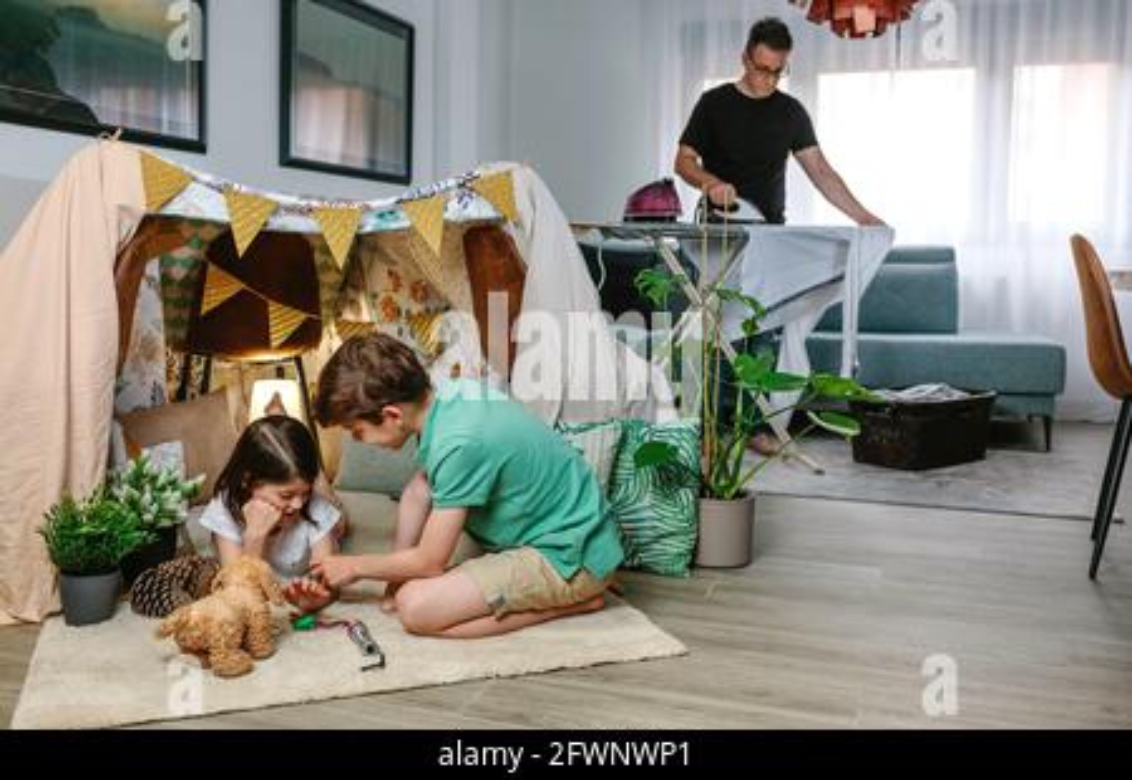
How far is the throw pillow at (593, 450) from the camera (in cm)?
247.3
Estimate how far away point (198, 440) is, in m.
2.70
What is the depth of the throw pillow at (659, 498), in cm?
248.2
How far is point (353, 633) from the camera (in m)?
1.95
